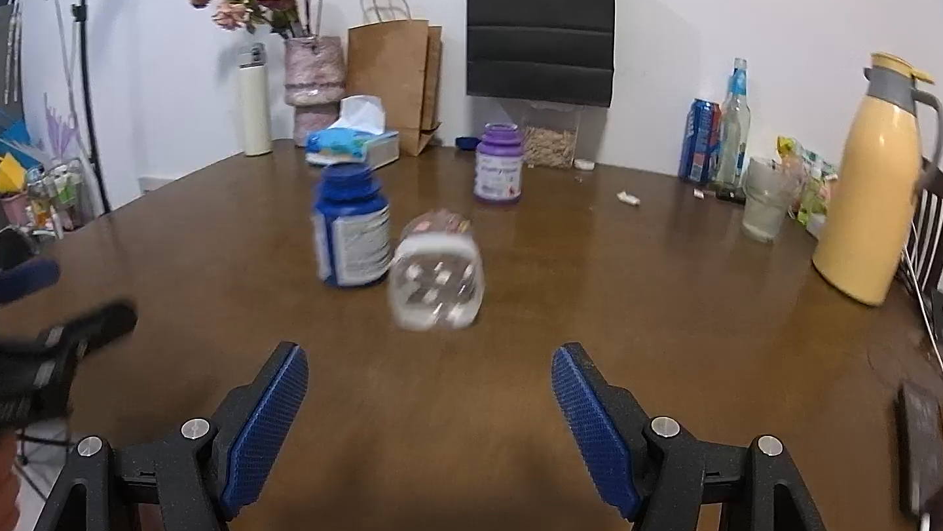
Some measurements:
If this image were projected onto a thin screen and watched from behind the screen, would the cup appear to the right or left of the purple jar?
left
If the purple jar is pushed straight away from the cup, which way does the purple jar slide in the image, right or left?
left
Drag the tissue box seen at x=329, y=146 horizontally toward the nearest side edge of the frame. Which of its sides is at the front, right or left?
left
